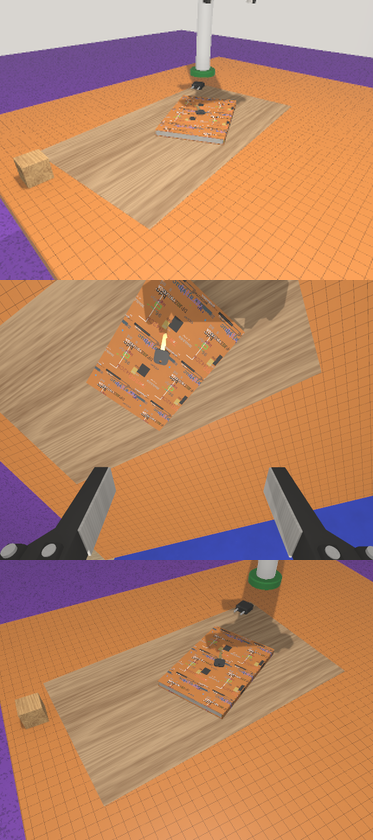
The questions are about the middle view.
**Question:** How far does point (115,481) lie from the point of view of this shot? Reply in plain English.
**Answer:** Around 469 mm.

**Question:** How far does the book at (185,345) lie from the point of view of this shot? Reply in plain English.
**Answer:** Around 314 mm.

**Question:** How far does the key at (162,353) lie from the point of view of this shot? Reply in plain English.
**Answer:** Around 317 mm.

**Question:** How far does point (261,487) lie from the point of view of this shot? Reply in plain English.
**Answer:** Around 468 mm.

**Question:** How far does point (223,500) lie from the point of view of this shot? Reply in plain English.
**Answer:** Around 489 mm.

